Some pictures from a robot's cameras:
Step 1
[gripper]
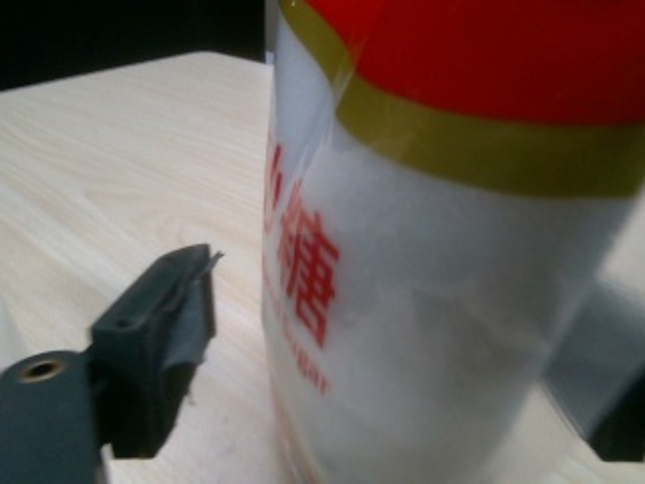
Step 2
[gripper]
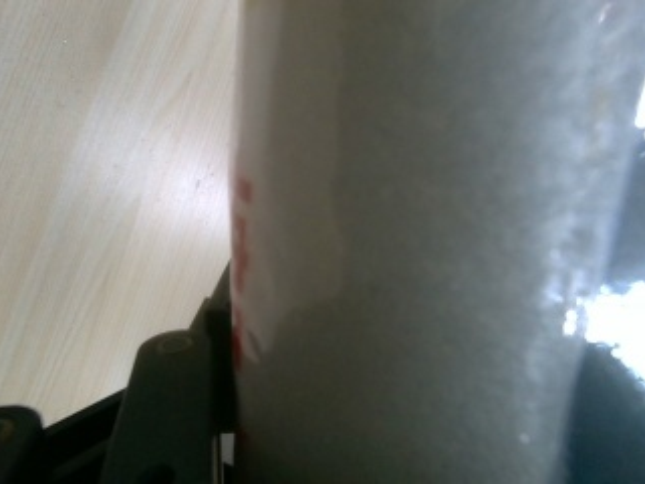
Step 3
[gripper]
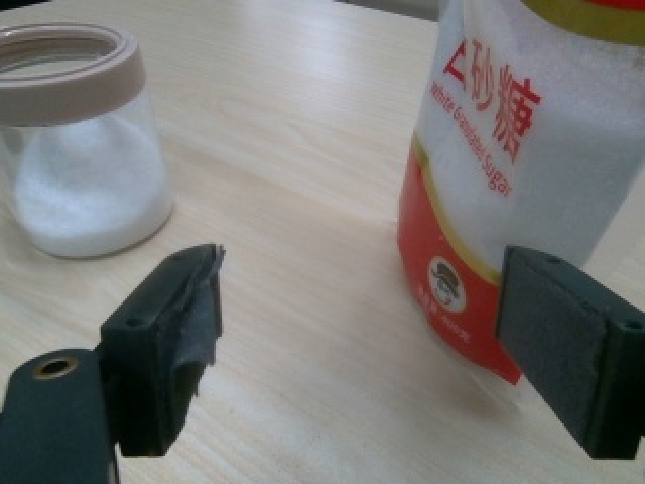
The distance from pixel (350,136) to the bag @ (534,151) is 21.7 cm.
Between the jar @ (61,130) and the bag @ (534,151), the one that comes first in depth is the bag.
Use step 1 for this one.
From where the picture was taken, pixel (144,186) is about 31.3 cm away.
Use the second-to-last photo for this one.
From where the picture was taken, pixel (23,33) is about 16.5 cm away.
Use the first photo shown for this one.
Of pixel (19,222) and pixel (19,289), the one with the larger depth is pixel (19,222).
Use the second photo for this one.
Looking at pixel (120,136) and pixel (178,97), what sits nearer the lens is pixel (120,136).
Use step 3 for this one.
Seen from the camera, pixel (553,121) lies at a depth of 10.9 cm.
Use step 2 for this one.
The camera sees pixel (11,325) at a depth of 21.0 cm.
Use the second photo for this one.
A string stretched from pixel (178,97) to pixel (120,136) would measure 5.6 cm.
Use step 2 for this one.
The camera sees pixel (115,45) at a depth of 21.3 cm.
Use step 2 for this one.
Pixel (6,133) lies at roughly 17.3 cm from the camera.
